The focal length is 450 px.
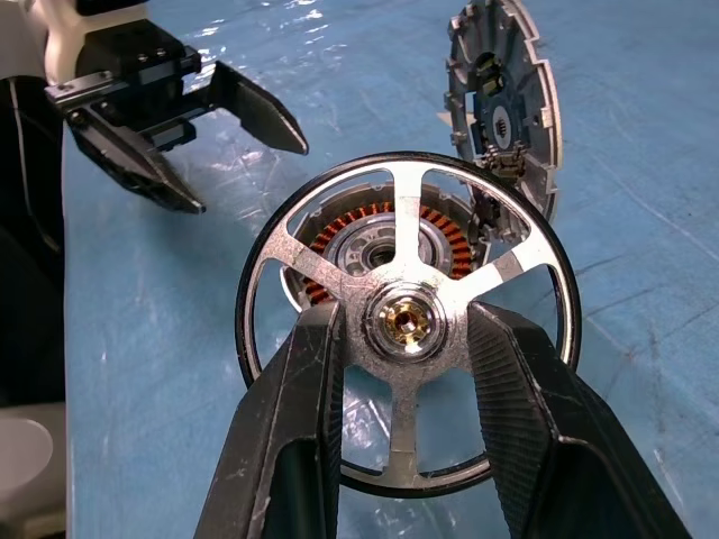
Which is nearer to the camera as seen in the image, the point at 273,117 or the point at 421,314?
the point at 421,314

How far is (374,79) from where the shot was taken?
0.36 meters

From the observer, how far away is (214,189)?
0.989 feet

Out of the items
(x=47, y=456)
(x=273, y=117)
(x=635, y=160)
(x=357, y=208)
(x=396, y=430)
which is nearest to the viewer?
(x=396, y=430)

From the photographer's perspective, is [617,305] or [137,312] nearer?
[617,305]

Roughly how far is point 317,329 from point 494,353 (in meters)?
0.03

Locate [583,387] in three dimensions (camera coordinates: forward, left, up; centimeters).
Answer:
(6.9, -3.6, -1.8)

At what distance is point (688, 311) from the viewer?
19.2cm

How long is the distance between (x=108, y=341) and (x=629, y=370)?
0.816ft

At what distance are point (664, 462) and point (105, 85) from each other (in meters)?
0.28

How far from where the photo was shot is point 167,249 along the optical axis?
271mm

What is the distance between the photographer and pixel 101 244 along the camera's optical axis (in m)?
0.29

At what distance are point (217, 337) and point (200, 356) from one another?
0.48 inches

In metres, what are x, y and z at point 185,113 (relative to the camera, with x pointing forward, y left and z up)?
(0.243, 0.092, 0.086)

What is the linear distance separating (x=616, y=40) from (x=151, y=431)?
41.9 cm

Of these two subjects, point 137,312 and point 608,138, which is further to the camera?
point 608,138

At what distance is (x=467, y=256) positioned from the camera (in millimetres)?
174

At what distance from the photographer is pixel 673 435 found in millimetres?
163

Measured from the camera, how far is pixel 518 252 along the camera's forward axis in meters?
0.10

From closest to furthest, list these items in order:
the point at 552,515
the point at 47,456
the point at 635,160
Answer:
the point at 552,515, the point at 635,160, the point at 47,456

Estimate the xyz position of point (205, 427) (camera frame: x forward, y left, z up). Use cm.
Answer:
(19.4, 6.5, -6.9)

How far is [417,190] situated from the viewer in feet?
0.34

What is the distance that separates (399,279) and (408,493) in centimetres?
4.6
